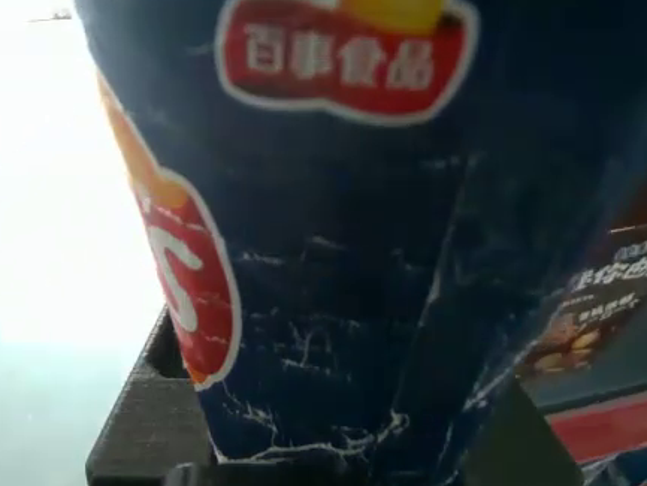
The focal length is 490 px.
point (592, 296) distance from viewpoint:
0.304 metres
point (567, 425) observed depth:
0.359 metres
measured depth of point (641, 277):
0.301 metres
